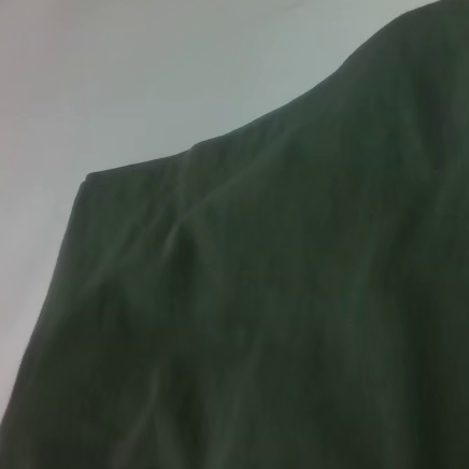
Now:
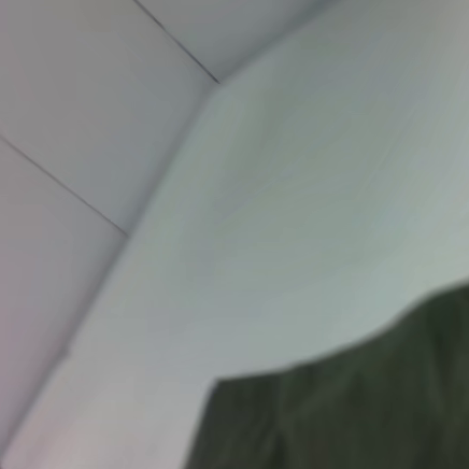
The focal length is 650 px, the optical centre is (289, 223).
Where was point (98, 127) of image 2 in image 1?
out of view
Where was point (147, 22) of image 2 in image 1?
out of view
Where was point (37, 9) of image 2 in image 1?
out of view
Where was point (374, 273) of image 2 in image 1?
[324, 49]
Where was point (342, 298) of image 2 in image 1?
[280, 82]
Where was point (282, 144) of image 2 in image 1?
out of view
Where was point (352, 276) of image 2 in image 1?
[293, 54]
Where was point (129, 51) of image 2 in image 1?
out of view
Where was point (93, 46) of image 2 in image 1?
out of view
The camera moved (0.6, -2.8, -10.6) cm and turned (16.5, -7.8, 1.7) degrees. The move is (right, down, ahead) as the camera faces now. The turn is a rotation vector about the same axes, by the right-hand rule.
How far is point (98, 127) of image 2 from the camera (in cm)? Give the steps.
Same point in image 1: out of view, so can't triangulate
Depth by eye ≈ 109.0 cm
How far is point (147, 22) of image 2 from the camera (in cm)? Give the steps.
Same point in image 1: out of view, so can't triangulate
Depth by eye ≈ 120.1 cm
